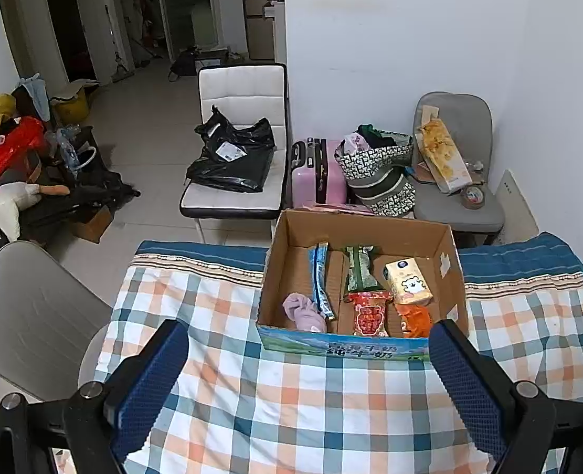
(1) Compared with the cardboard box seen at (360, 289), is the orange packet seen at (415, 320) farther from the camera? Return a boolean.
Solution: False
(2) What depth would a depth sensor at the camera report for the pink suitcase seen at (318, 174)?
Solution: Approximately 125.4 cm.
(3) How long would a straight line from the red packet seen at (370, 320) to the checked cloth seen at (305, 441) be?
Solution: Approximately 23.5 cm.
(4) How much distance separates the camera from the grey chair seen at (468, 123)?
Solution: Approximately 118.6 cm.
